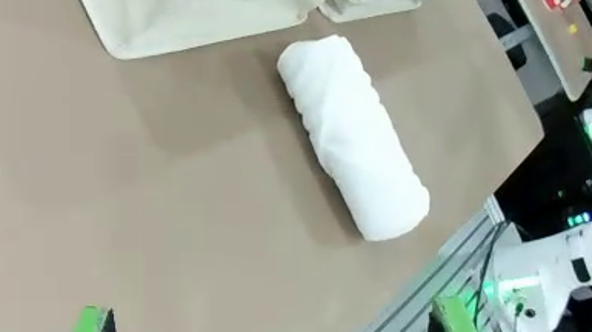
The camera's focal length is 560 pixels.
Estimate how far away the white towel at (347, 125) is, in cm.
53.9
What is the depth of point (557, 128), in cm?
191.7
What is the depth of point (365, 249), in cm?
56.3
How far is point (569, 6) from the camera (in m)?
2.23
